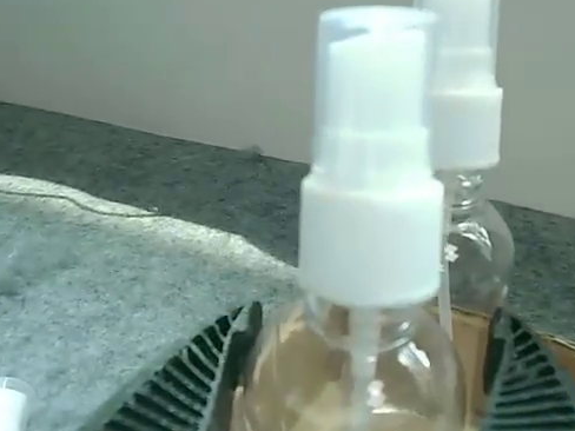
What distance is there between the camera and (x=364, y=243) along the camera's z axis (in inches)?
2.99

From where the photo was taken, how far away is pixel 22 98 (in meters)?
0.456

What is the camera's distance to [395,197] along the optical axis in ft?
0.242

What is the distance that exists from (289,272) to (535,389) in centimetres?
17.4

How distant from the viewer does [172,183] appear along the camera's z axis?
339mm

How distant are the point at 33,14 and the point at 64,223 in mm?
199

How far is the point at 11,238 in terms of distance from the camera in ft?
0.951

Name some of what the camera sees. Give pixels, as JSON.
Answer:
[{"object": "clear bottle", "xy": [361, 400]}]

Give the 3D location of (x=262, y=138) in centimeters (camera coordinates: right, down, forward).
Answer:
(-1.7, -5.3, 36.6)

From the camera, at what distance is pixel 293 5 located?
31.3 centimetres

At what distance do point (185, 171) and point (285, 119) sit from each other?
74mm

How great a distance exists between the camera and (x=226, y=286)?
0.252 m

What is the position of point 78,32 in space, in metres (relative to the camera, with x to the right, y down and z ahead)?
(-0.152, -0.134, 0.396)

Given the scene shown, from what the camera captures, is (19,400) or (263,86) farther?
(263,86)

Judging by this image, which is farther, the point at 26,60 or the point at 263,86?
the point at 26,60

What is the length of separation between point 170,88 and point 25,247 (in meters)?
0.156

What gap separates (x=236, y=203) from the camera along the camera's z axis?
0.316m

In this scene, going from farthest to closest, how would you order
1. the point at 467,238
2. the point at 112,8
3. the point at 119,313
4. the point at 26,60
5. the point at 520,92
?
1. the point at 26,60
2. the point at 112,8
3. the point at 520,92
4. the point at 119,313
5. the point at 467,238
